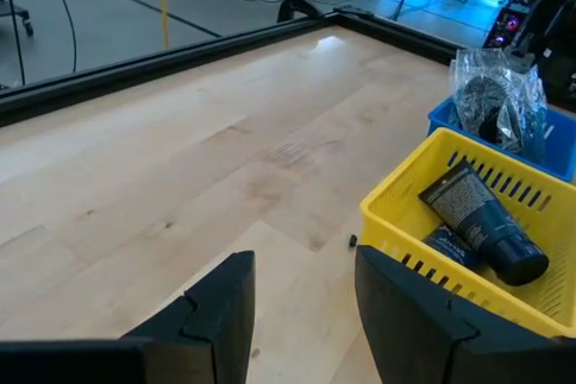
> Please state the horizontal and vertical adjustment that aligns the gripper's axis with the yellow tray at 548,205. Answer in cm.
Aligning the claw with the yellow tray at 548,205 in the gripper frame takes 19.1 cm to the right and 4.8 cm down.
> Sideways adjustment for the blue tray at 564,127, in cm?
The left/right gap between the gripper fingers and the blue tray at 564,127 measures 28.5 cm to the right.
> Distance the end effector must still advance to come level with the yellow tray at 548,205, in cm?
Counting only the direction the gripper points, the yellow tray at 548,205 is ahead of the jaw tips by 15.9 cm.
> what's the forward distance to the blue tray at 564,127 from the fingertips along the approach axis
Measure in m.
The along-axis distance from the fingertips to the blue tray at 564,127 works out to 0.284 m.
